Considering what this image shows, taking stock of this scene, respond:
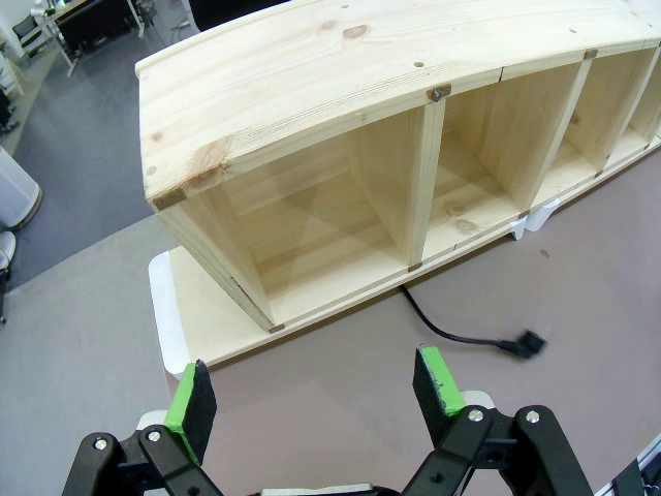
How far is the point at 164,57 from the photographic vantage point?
287 millimetres

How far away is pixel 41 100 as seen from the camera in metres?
2.485

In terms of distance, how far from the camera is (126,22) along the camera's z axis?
102.82 inches

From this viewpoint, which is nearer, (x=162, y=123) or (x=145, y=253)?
(x=162, y=123)

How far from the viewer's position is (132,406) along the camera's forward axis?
3.919ft

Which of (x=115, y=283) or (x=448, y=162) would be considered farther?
(x=115, y=283)

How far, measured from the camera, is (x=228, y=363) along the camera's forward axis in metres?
0.499

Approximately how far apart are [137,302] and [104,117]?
1.470m

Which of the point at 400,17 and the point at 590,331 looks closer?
the point at 400,17

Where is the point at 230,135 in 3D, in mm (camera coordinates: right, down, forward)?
(-63, -75, 225)

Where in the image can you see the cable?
(441, 332)

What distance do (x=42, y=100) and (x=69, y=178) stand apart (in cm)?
153.4

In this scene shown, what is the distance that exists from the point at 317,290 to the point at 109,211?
163.2cm

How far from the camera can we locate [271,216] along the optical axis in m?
0.524

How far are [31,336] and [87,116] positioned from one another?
1570 millimetres

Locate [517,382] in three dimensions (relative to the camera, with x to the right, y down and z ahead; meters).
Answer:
(0.249, 0.171, 0.434)

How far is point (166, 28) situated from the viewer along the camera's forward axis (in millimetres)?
2590

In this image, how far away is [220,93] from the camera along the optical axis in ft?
0.810
